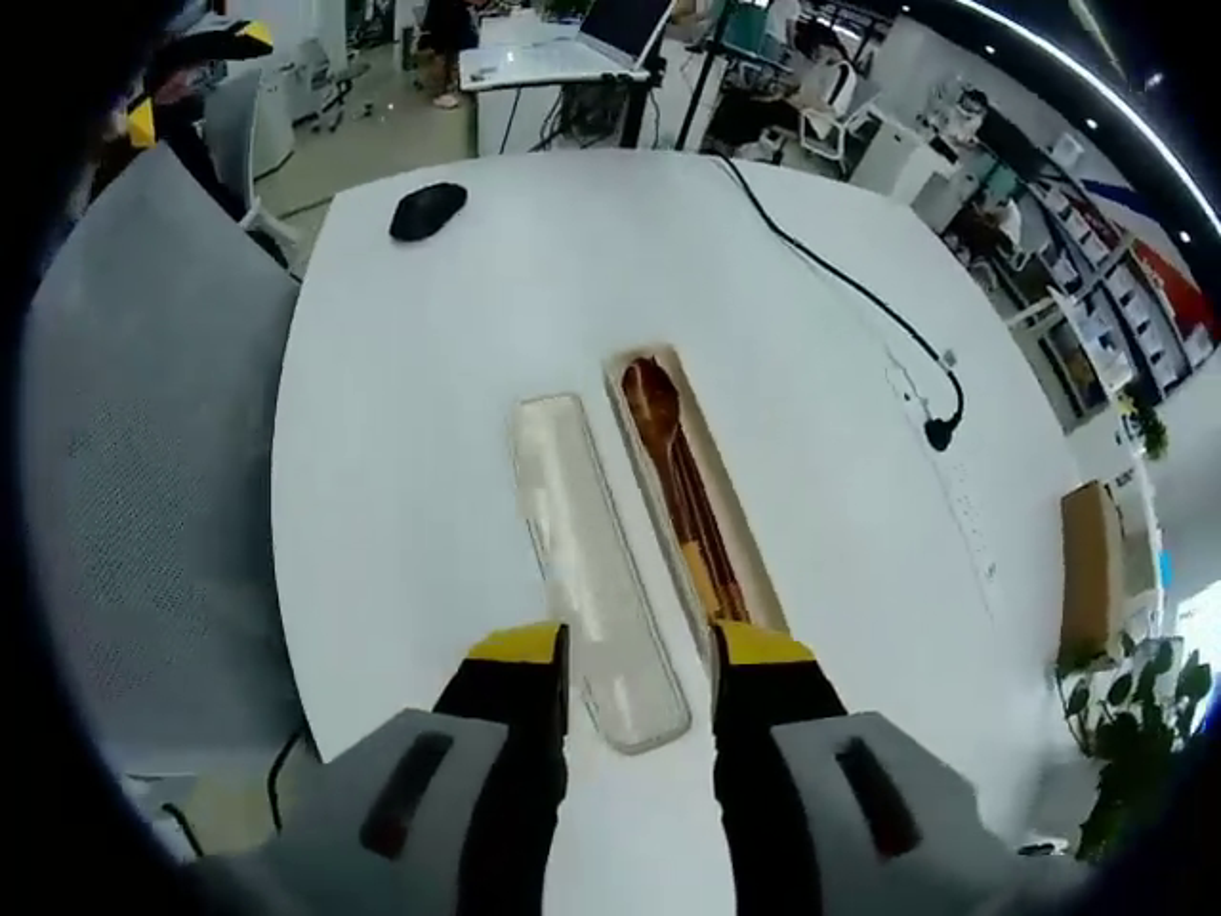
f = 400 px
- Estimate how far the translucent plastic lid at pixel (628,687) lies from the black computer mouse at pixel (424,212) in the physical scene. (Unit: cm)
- Roughly 44.8 cm
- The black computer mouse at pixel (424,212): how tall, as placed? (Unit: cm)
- Roughly 3.1 cm
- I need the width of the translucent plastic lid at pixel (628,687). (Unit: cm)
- Roughly 5.4 cm
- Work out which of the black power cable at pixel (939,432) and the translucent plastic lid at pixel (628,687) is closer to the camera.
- The translucent plastic lid
